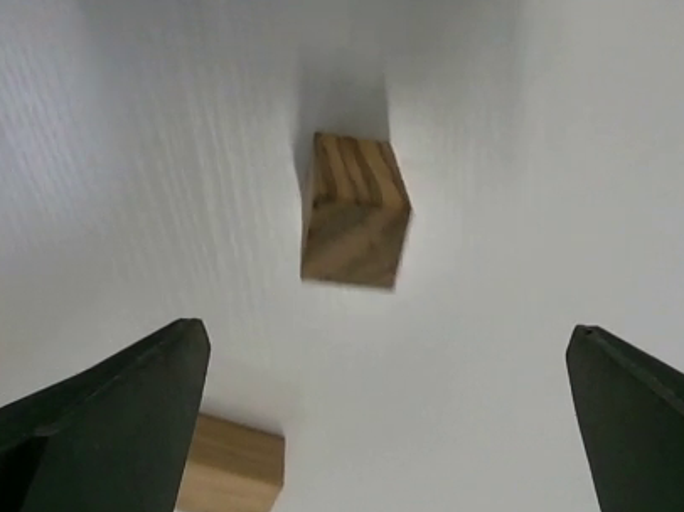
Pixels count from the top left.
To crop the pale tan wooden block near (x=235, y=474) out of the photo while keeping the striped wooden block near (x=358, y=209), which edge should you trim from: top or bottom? Bottom.
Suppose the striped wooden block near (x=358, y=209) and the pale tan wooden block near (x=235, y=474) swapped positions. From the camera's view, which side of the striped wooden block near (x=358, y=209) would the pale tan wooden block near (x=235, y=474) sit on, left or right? Right.
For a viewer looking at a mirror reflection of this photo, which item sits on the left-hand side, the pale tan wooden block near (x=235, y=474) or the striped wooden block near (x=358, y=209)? The striped wooden block.
